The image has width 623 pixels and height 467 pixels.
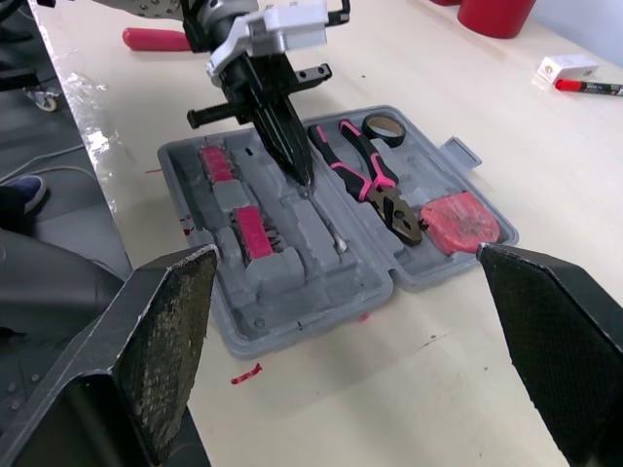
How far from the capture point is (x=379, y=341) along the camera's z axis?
249mm

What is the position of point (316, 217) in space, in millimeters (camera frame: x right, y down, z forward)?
(3, -15, 292)

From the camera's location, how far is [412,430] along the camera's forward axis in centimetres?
21.7

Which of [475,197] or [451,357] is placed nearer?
[451,357]

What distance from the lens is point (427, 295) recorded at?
0.276 meters

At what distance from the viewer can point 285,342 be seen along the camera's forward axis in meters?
0.227

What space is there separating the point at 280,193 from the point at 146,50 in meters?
0.287

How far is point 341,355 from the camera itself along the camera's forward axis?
23.9 cm

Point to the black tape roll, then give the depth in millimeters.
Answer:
[381,124], 375 millimeters

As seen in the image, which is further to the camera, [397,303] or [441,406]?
[397,303]

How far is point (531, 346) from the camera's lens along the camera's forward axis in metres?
0.080

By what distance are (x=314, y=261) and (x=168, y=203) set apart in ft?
0.419

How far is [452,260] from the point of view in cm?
28.8

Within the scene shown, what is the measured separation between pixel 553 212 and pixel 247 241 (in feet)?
0.955

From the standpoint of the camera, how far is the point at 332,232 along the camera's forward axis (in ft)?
0.947

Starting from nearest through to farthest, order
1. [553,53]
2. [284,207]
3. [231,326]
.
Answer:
1. [231,326]
2. [284,207]
3. [553,53]

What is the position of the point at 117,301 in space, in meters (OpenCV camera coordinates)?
(-0.034, 0.011, 0.065)

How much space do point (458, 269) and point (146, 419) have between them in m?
0.257
